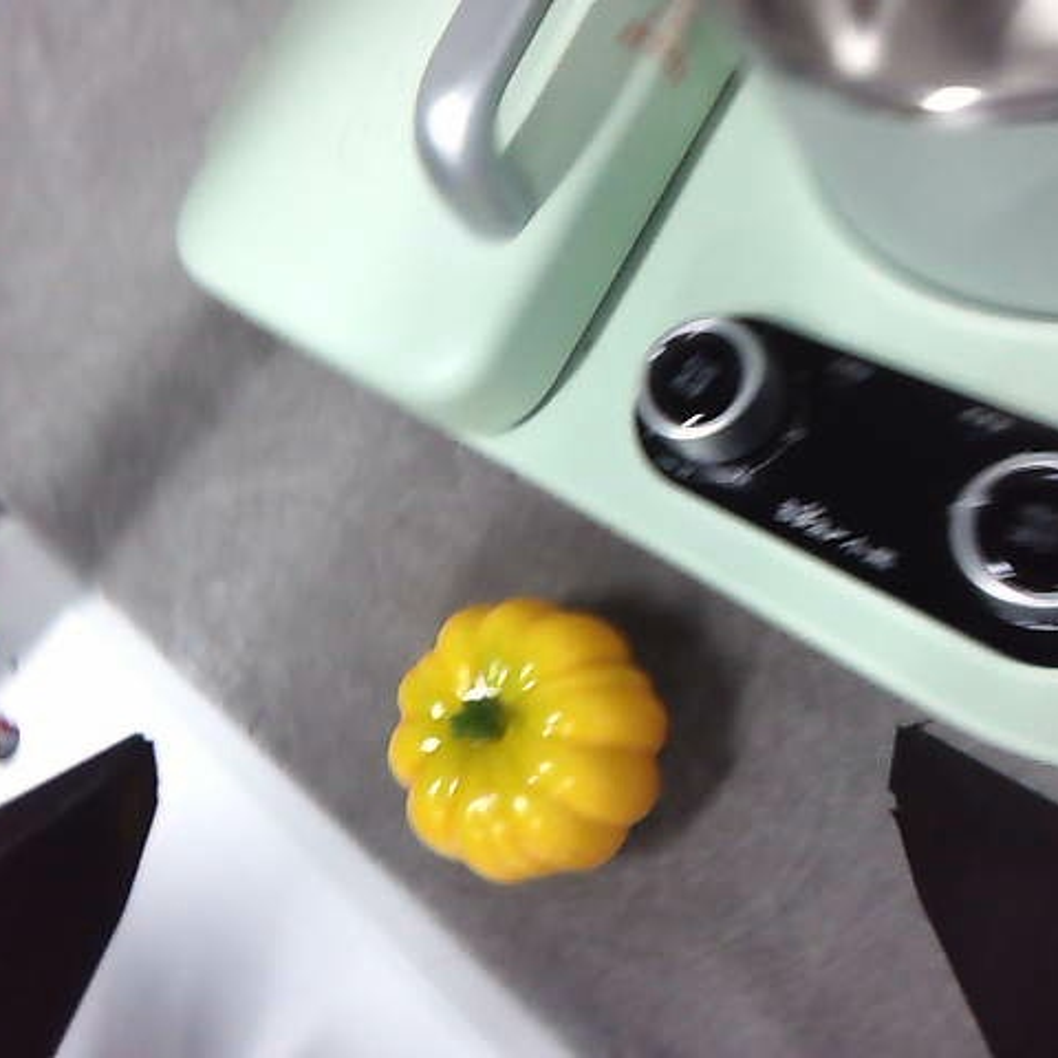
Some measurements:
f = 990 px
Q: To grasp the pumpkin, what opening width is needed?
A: 8.0 cm
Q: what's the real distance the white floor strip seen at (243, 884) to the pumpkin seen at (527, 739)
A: 16.6 cm
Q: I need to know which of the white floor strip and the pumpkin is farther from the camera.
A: the white floor strip
